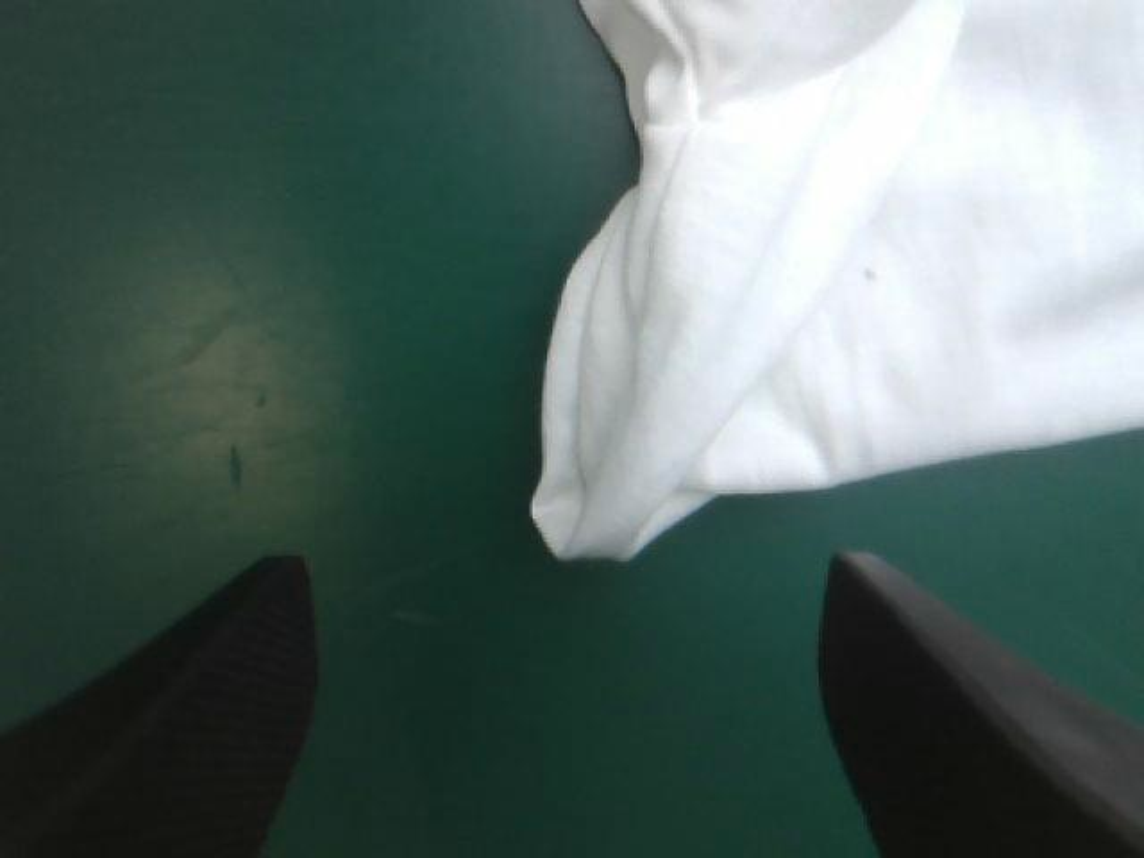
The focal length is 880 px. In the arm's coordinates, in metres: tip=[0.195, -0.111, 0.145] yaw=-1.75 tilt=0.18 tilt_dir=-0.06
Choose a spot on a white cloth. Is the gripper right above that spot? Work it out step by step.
White cloth: at (867, 267)
Spot straight below the gripper: (578, 507)
Offset right in the image ≈ 0.056 m
Offset up in the image ≈ 0.043 m
Image right, in the arm's axes = (cos(yaw), sin(yaw)) = (cos(-1.75), sin(-1.75)) = (-0.178, -0.984)
Image up, in the arm's axes = (-sin(yaw), cos(yaw)) = (0.984, -0.178)
Move = offset right · image right + offset up · image up = 0.056 · (-0.178, -0.984) + 0.043 · (0.984, -0.178) = (0.032, -0.063) m
New position = tip + move = (0.195, -0.111) + (0.032, -0.063) = (0.227, -0.174) m
Length of the move = √(0.032² + (-0.063)²) = 0.071 m
Lined up (within 0.02 m)? 0.071 ≥ 0.02, so no
